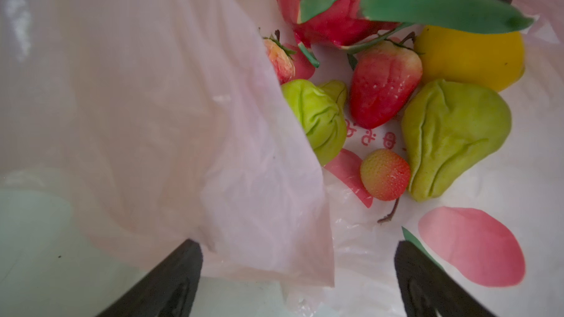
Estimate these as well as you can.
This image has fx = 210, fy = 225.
Would the gripper's fingertips need to travel 40 cm or less in a straight line to reach the lemon near (462,57)?
Answer: yes
Is the red fruit near (387,74) past the 40 cm mark from the gripper's fingertips when measured in a straight line?
Answer: no
